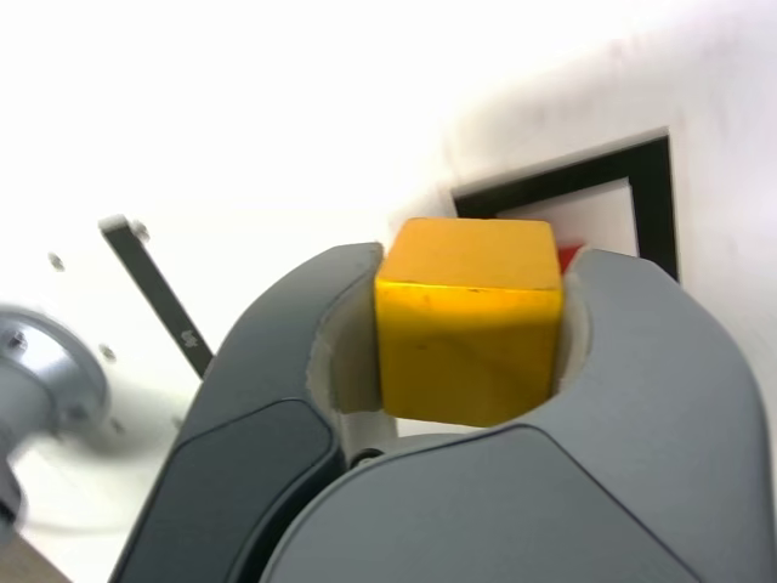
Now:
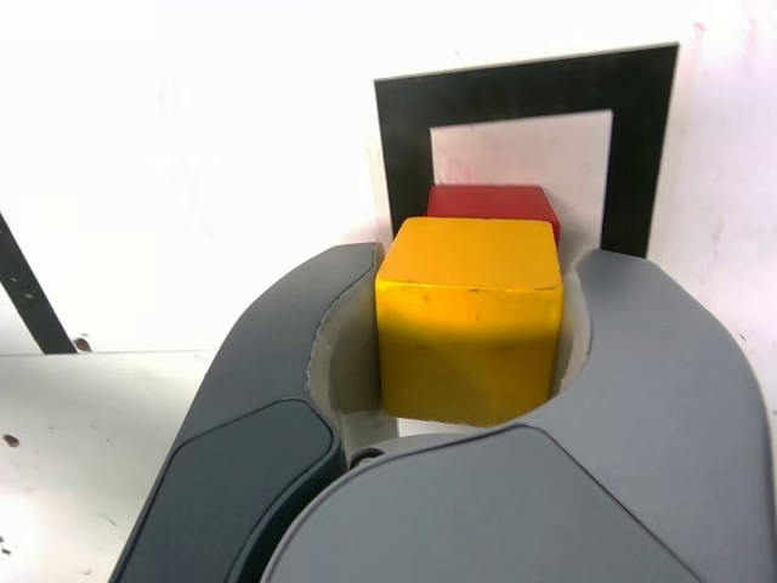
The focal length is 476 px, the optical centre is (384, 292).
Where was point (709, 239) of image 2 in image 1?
[726, 258]
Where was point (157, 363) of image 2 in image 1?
hidden
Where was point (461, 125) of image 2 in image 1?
[518, 214]
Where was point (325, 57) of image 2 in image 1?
[414, 189]
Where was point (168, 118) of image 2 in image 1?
[307, 246]
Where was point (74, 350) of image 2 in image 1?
hidden
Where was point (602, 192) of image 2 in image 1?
[633, 240]
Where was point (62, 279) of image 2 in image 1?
hidden
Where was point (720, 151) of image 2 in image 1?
[718, 196]
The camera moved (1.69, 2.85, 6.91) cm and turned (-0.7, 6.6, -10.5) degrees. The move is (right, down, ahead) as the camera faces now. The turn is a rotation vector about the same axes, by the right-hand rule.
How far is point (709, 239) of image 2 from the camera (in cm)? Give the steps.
In image 1: (726, 258)
Lens distortion: small
Corrected for the turn = (726, 258) rotated by (0.7, -6.6, 10.5) degrees = (650, 308)
Shift in y = 308 - 239 = 69 px
Pixels from centre = 308 - 292 = 16 px
Depth = (focal length * move down - pixels from centre * move ahead) / shift = (476 * 2.85 - 16 * 6.91) / 69 = (1356.6 - 110.56) / 69 = 1246.04 / 69 = 18.1 cm
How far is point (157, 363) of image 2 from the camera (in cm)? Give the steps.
In image 1: hidden, so can't triangulate
Depth: about 23.8 cm
